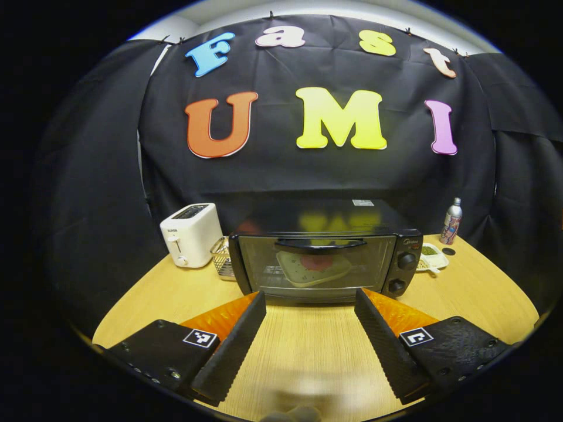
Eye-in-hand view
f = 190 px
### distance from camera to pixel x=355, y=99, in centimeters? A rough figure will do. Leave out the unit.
52

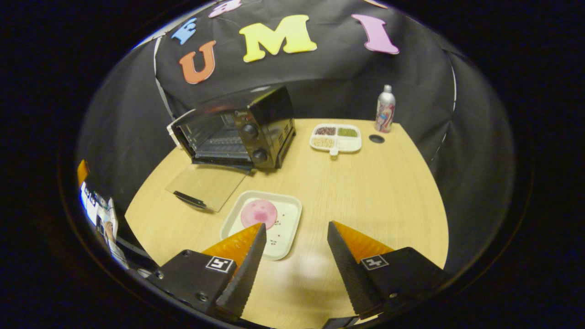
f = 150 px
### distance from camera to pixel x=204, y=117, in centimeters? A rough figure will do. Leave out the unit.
30

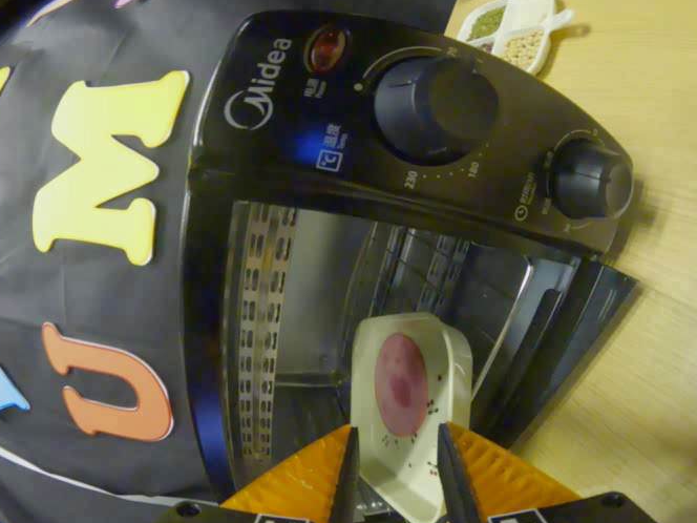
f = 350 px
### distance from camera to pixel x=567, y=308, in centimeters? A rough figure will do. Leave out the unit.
15

